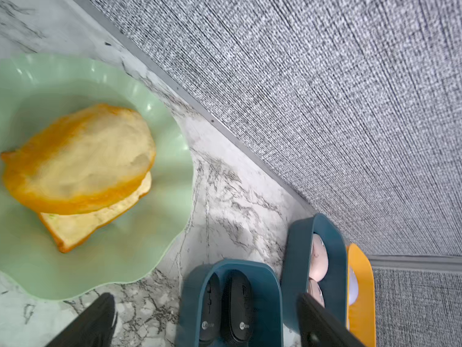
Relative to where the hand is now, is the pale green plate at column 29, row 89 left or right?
Left.
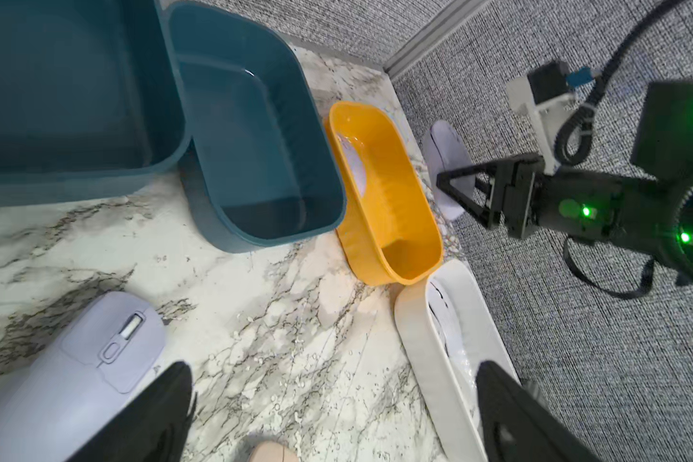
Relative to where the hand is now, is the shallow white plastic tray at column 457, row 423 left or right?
Right.
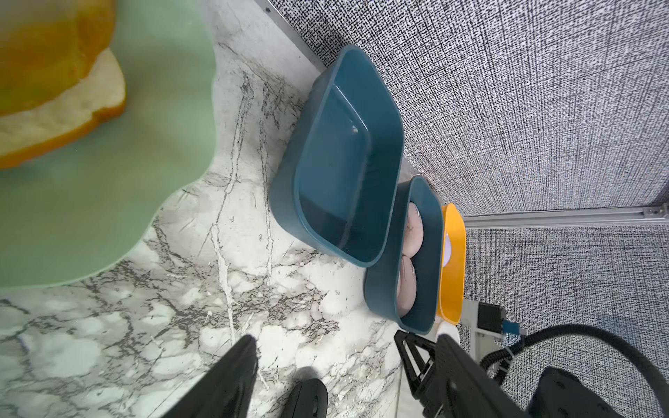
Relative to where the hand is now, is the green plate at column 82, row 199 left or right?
Left.
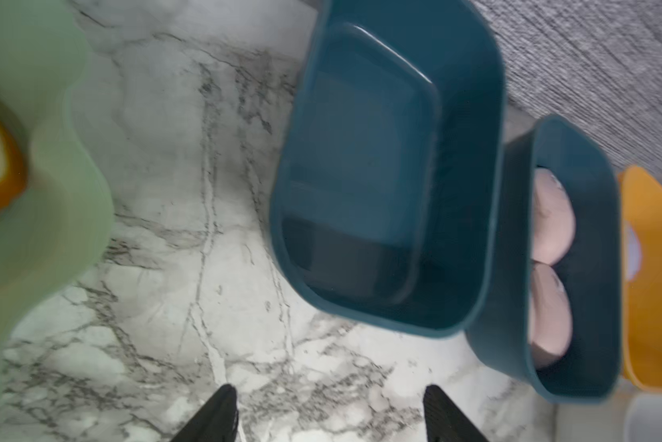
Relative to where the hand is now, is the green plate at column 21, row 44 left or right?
Left.
